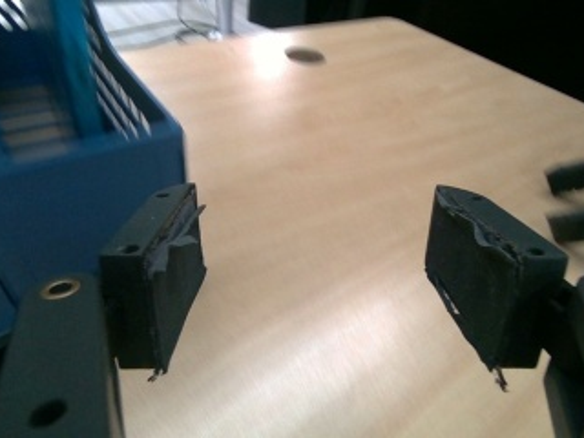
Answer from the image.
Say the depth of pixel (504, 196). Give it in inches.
about 12.5 inches
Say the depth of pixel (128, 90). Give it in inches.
about 8.1 inches
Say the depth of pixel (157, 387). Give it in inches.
about 6.9 inches
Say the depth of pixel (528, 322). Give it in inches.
about 3.0 inches
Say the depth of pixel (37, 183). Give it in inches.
about 5.8 inches
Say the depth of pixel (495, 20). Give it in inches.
about 46.2 inches
